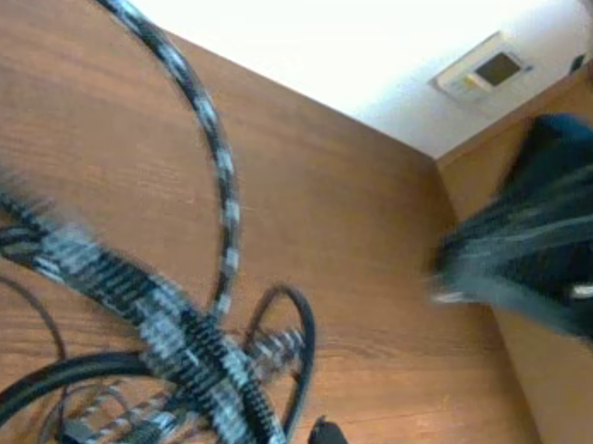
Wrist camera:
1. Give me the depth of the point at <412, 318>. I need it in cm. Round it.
80
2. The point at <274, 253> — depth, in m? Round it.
0.64
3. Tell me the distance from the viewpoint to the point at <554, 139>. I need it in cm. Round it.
23
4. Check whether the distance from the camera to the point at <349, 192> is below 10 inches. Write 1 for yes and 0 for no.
0
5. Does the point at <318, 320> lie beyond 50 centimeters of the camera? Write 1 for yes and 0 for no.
1
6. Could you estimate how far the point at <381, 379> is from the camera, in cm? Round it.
68
